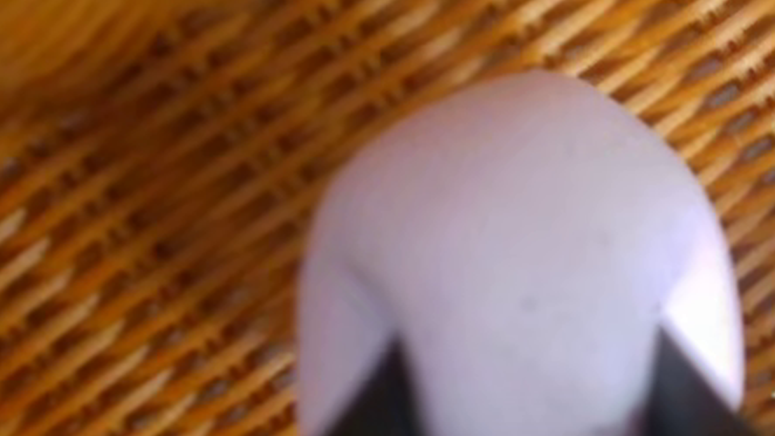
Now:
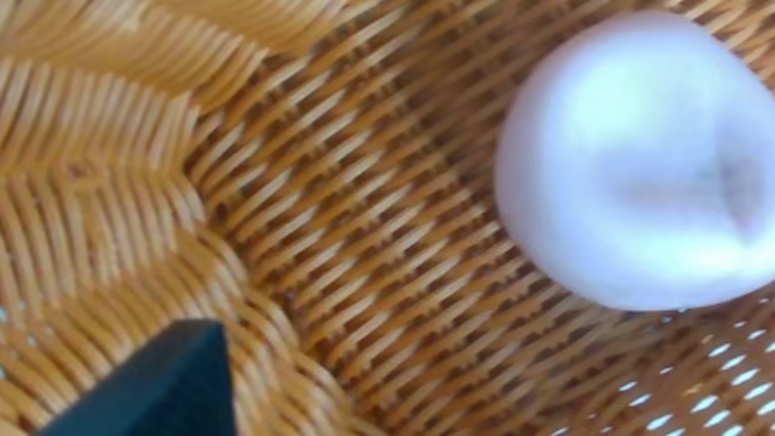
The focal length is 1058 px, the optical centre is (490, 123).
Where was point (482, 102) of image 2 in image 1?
[282, 239]
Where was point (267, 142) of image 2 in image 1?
out of view
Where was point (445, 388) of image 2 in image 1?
out of view
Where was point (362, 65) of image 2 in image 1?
[73, 199]
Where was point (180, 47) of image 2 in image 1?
out of view
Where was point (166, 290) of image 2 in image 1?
out of view
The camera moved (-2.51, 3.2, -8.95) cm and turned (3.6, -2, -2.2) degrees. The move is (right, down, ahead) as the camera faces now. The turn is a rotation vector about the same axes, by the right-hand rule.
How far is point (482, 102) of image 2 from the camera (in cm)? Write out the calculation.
Match in image 1: (282, 239)
Lens distortion: small
With the camera's turn undone = (282, 239) rotated by (-3.6, 2, 2.2) degrees = (313, 298)
Disparity in y = 298 - 102 = 196 px
Pixels from centre = 298 - 123 = 175 px
Depth = (focal length × move down - pixels from centre × move ahead) / disparity = (1058 × 3.2 - 175 × (-8.95)) / 196 = (3385.6 - (-1566.25)) / 196 = 4951.85 / 196 = 25.3 cm
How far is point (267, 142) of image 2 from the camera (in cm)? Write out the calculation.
Match in image 1: out of view, so can't triangulate
Estimated depth ≈ 25.0 cm
